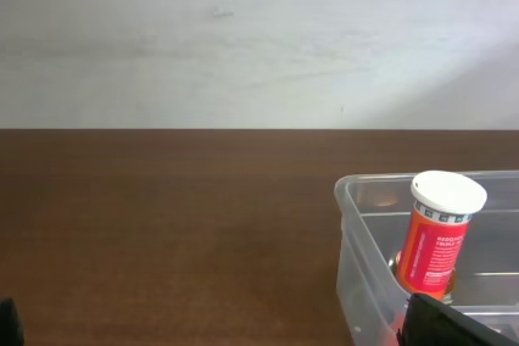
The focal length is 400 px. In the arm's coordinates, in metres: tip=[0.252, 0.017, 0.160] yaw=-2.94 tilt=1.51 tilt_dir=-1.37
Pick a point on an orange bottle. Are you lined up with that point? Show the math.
Orange bottle: pixel (439, 236)
Spot straight below the gripper: below the picture
Offset right in the picture ≈ 0.114 m
Offset up in the picture ≈ 0.096 m
Picture right, in the arm's axes = (cos(yaw), sin(yaw)) = (cos(-2.94), sin(-2.94)) = (-0.980, -0.200)
Picture up, in the arm's axes = (-sin(yaw), cos(yaw)) = (0.200, -0.980)
Move = offset right · picture right + offset up · picture up = 0.114 · (-0.980, -0.200) + 0.096 · (0.200, -0.980) = (-0.093, -0.117) m
Target = tip + move = (0.252, 0.017) + (-0.093, -0.117) = (0.159, -0.100) m
Length of the move = √((-0.093)² + (-0.117)²) = 0.149 m
Lined up (within 0.02 m)? 0.149 ≥ 0.02, so no
